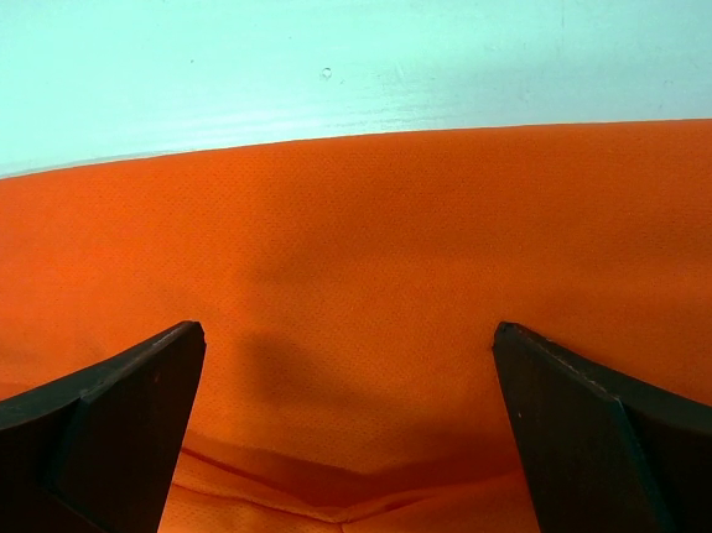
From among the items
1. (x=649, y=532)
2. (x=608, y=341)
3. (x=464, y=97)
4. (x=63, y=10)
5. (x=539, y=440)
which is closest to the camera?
(x=649, y=532)

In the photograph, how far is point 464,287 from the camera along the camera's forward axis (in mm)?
145

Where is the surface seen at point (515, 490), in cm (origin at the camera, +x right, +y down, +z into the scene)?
(4.6, 6.4, 13.9)

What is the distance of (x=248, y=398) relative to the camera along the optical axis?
0.158m

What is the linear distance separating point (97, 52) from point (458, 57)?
14.2 centimetres

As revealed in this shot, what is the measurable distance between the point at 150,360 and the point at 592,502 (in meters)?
0.095

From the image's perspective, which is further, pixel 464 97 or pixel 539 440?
pixel 464 97

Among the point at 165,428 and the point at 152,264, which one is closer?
the point at 165,428

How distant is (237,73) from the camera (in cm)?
17.6

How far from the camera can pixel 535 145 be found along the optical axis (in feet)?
0.473

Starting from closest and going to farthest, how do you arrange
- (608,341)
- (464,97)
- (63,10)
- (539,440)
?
(539,440) < (608,341) < (464,97) < (63,10)

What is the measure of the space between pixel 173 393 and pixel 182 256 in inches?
2.23

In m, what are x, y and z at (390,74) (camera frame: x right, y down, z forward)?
(0.012, -0.064, 0.163)

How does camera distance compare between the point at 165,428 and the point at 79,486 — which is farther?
the point at 165,428

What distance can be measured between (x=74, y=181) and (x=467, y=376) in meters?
0.159

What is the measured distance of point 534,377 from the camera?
0.384 ft

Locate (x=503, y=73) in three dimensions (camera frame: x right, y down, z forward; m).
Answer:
(0.047, -0.061, 0.154)

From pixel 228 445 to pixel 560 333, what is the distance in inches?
4.30

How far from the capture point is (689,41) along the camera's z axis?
14.2 cm

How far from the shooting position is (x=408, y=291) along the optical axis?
0.486 ft

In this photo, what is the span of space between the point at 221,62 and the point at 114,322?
0.338ft

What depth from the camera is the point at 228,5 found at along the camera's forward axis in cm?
17.7

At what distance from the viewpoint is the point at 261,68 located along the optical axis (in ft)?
0.571
